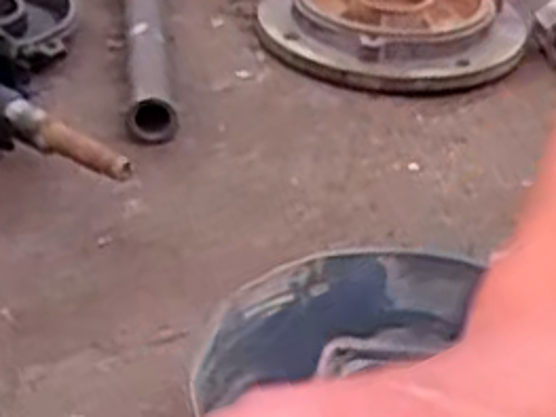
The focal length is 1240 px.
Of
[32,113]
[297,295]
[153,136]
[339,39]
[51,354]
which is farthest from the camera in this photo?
[339,39]

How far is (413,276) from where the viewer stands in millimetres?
684

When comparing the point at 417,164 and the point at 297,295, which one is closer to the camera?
the point at 297,295

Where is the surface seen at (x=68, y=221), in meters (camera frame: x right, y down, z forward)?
(-0.148, 0.009, 0.875)

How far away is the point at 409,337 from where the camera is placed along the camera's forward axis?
2.254ft

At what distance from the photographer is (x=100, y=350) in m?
0.751

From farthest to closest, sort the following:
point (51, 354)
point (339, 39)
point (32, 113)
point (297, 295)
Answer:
point (339, 39) > point (32, 113) > point (51, 354) > point (297, 295)

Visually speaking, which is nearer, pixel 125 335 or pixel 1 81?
pixel 125 335

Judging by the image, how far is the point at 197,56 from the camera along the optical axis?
1.092 m

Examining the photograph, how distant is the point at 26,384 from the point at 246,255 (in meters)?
0.181

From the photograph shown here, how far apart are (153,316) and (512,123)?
0.367 metres

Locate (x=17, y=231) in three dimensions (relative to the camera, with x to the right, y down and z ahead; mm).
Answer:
(-182, 16, 861)

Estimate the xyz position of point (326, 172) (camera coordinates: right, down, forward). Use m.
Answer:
(0.037, -0.027, 0.942)

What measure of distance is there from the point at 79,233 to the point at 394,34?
350 mm

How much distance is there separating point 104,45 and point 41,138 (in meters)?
0.238

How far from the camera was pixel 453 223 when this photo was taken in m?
0.891

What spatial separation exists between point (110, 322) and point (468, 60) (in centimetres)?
44.6

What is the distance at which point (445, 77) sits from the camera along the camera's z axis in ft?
3.446

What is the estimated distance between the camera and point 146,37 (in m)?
1.029

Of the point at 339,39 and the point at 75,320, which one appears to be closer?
the point at 75,320

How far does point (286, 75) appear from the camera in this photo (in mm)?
1056

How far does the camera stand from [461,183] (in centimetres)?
92.5

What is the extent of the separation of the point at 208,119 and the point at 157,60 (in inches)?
2.66
